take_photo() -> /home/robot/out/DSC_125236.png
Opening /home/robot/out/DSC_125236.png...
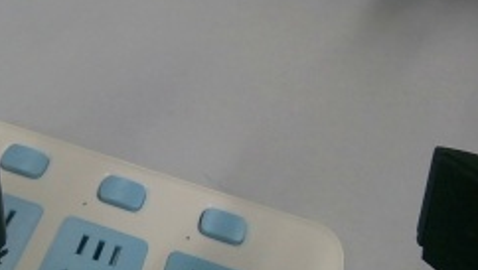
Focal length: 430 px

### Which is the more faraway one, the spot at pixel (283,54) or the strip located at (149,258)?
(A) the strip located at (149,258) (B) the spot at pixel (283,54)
B

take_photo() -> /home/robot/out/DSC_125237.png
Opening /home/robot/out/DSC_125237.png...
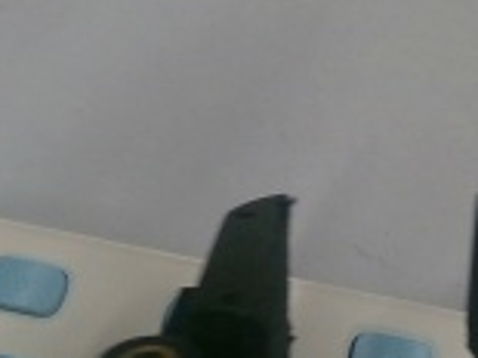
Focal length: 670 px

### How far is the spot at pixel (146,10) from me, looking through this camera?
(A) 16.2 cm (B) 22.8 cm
B

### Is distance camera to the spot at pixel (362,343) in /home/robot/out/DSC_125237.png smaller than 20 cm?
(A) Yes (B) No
A

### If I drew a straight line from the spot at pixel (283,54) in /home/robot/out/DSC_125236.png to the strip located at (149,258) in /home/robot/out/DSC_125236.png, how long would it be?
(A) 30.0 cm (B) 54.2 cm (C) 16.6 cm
C

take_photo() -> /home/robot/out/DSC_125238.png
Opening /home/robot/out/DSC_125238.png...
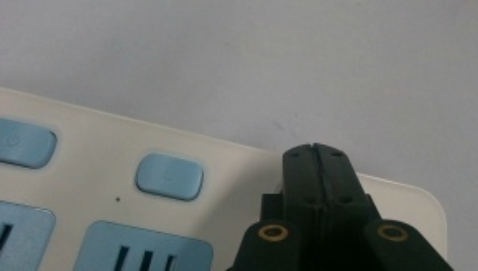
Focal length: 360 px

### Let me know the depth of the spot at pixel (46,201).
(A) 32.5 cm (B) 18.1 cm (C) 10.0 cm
C

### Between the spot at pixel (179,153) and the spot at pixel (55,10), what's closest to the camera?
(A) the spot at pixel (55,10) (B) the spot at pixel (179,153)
B

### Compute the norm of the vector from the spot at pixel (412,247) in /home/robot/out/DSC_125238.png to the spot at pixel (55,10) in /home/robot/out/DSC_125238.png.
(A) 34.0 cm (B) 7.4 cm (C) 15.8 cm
C

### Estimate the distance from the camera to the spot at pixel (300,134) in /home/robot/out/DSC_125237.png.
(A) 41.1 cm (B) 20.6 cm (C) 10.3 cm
B

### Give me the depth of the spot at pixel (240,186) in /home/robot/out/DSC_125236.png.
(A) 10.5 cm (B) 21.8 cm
B

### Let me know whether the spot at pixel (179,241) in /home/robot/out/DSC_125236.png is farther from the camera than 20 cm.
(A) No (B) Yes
A

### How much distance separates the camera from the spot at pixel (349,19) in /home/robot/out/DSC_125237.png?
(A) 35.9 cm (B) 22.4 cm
B

